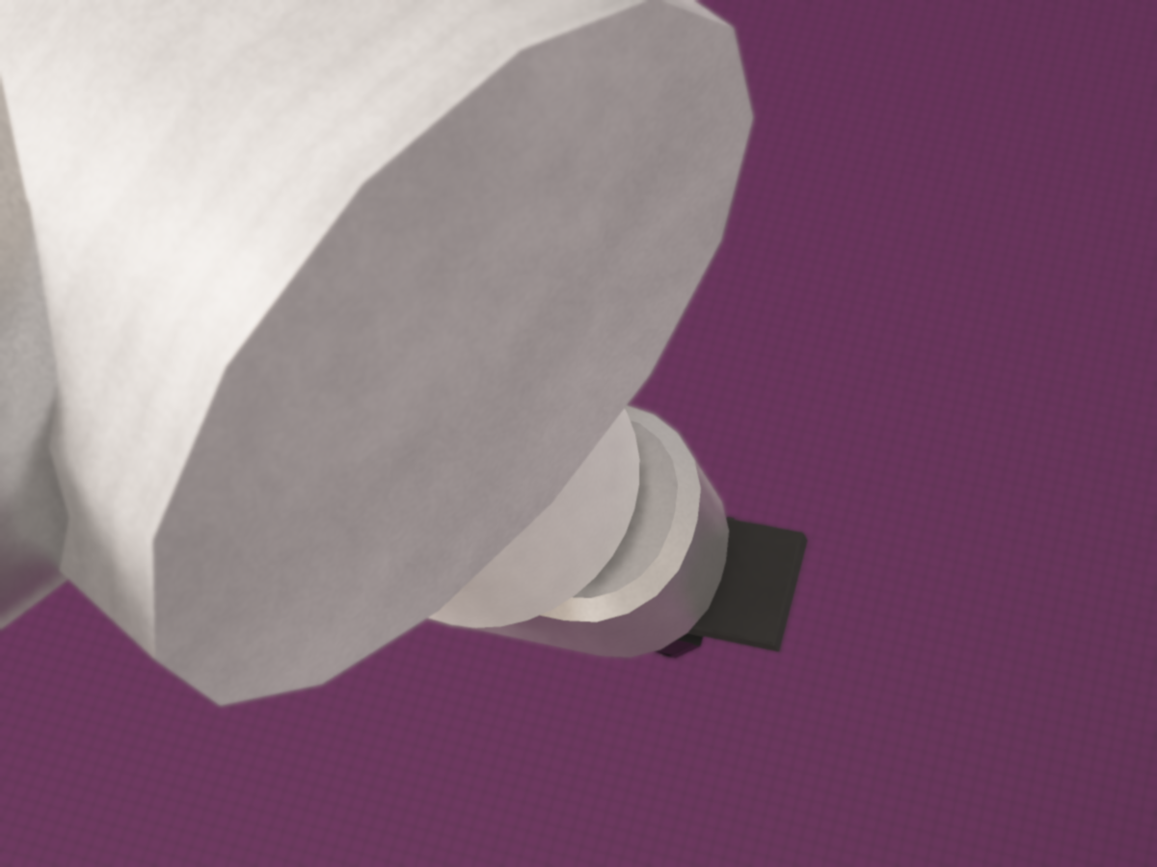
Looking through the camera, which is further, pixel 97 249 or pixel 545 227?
pixel 545 227

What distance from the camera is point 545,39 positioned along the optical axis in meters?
0.232

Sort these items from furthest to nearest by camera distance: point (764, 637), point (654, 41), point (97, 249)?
point (764, 637) > point (654, 41) > point (97, 249)

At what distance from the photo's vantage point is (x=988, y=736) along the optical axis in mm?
1517

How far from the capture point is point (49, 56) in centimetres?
23.6

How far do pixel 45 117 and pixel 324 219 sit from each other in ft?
0.114

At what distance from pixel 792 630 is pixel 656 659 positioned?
96 mm

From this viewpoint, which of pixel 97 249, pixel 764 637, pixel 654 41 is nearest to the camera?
pixel 97 249

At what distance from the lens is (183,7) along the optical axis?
0.766 ft

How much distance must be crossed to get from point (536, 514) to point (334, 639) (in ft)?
0.132

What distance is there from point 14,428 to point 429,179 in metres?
0.050

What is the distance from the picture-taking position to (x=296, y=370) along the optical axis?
0.771ft

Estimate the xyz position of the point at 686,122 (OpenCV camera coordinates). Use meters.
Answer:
(0.013, -0.037, 0.272)

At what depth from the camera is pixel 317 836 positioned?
1.489 metres

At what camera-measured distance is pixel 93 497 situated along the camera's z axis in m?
0.239

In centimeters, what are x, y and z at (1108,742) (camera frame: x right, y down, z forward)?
(35.4, 20.6, 151.4)

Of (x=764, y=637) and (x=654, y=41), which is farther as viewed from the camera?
(x=764, y=637)

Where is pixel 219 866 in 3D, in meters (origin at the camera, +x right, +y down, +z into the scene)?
(-0.235, 0.283, 1.480)

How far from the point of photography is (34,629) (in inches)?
61.71

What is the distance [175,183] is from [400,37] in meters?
0.027

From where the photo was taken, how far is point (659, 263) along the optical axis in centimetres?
29.2

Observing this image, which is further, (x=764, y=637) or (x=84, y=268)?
(x=764, y=637)
